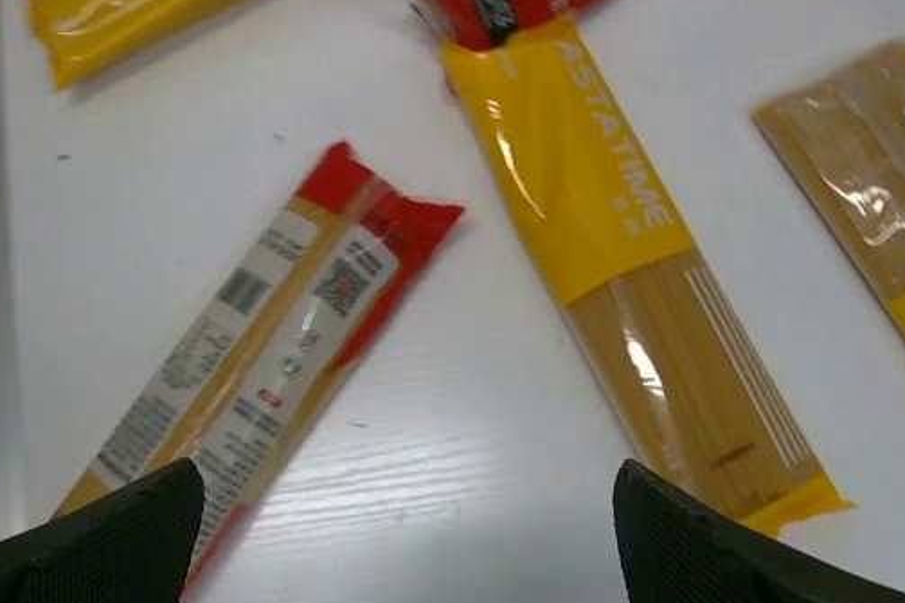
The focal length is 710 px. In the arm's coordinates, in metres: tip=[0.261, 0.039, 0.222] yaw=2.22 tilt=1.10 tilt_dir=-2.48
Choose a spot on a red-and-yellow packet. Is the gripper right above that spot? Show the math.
Red-and-yellow packet: pixel (279, 339)
Spot straight below the gripper: (427, 514)
Gap right in the picture ≈ -0.070 m
Gap up in the picture ≈ 0.080 m
Picture right, in the arm's axes = (cos(yaw), sin(yaw)) = (cos(2.22), sin(2.22)) = (-0.605, 0.797)
Picture up, in the arm's axes = (-sin(yaw), cos(yaw)) = (-0.797, -0.605)
Move = gap right × picture right + gap up × picture up = -0.070 × (-0.605, 0.797) + 0.080 × (-0.797, -0.605) = (-0.021, -0.104) m
Goal = tip + move = (0.261, 0.039) + (-0.021, -0.104) = (0.240, -0.065) m
Length of the move = √((-0.021)² + (-0.104)²) = 0.106 m
Lined up (within 0.02 m)? 0.106 ≥ 0.02, so no
